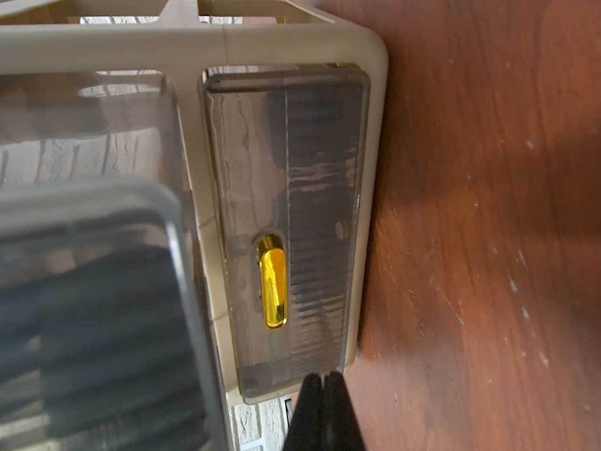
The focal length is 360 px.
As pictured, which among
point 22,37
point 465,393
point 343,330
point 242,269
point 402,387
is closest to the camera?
point 22,37

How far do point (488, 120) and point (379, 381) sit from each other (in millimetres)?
165

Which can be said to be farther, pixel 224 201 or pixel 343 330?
pixel 343 330

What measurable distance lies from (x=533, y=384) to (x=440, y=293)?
1.67 inches

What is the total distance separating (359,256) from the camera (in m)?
0.18

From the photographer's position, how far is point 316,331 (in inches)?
7.75

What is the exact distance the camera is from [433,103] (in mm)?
118

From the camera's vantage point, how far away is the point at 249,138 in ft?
0.43

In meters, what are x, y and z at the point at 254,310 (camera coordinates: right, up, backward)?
(-0.021, -0.037, -0.175)

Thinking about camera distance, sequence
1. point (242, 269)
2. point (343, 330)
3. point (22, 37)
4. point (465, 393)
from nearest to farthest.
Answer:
point (22, 37), point (465, 393), point (242, 269), point (343, 330)

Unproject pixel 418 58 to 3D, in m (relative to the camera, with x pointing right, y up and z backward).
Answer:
(0.043, 0.056, -0.122)

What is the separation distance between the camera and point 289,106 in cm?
12.9

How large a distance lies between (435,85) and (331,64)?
3.9 centimetres

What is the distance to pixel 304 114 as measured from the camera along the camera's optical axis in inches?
5.20

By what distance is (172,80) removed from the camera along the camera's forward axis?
0.11 meters

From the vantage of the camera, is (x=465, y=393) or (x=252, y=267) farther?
(x=252, y=267)

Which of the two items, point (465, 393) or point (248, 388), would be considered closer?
point (465, 393)

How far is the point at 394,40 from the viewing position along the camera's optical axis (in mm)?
135

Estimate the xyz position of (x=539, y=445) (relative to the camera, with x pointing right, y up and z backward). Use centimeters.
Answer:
(6.6, -5.6, -9.8)

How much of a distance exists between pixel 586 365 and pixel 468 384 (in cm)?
5.3

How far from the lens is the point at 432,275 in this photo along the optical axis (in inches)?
5.43

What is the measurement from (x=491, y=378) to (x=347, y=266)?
8.1 centimetres
